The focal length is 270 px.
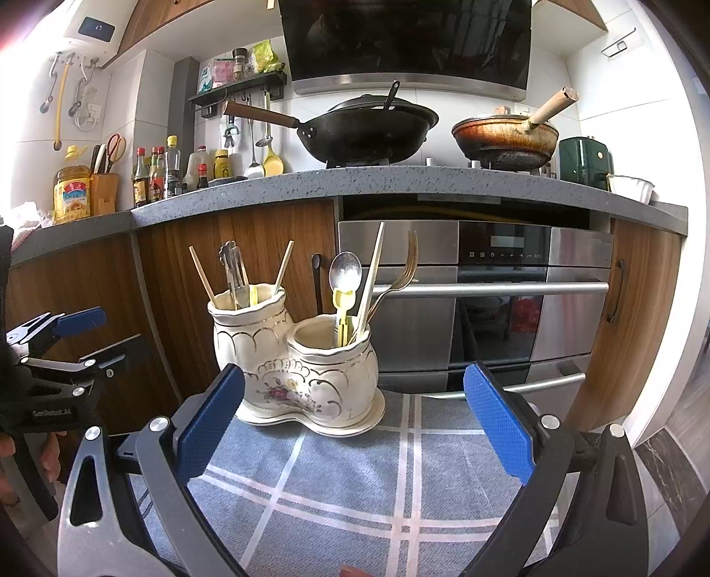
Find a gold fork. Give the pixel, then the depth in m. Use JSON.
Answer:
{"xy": [406, 270], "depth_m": 0.254}

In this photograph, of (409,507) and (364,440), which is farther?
(364,440)

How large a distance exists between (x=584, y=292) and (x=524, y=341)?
16.3 centimetres

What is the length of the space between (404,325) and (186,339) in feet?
1.593

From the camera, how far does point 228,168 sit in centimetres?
91.3

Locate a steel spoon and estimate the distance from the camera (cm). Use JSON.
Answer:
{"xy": [345, 268], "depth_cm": 30.0}

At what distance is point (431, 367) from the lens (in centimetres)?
50.6

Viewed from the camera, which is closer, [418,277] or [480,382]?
[480,382]

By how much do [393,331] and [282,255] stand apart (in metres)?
0.239

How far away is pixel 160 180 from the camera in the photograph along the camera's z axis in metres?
0.699

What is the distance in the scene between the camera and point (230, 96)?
811mm

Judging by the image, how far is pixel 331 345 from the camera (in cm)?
29.2

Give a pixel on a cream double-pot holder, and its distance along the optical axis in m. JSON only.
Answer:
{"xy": [295, 369], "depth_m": 0.244}

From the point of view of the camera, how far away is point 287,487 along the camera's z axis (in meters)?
0.206

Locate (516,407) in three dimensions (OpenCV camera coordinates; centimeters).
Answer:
(5.1, 3.6, 6.8)

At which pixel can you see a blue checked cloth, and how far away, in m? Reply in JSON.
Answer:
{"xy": [400, 484], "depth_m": 0.206}

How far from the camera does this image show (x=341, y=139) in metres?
0.560

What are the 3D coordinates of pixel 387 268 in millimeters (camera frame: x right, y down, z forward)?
(60, -37, 452)

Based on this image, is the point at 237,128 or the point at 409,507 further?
the point at 237,128

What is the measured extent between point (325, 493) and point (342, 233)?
37.1cm

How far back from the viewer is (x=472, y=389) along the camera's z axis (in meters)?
0.095
